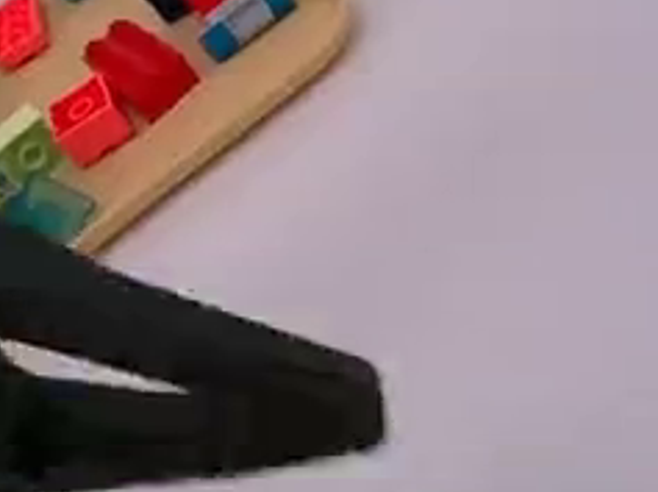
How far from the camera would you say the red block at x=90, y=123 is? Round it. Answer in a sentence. The z-distance from the camera to the red block at x=90, y=123 is 50 cm.
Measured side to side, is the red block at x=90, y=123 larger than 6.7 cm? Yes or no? No.
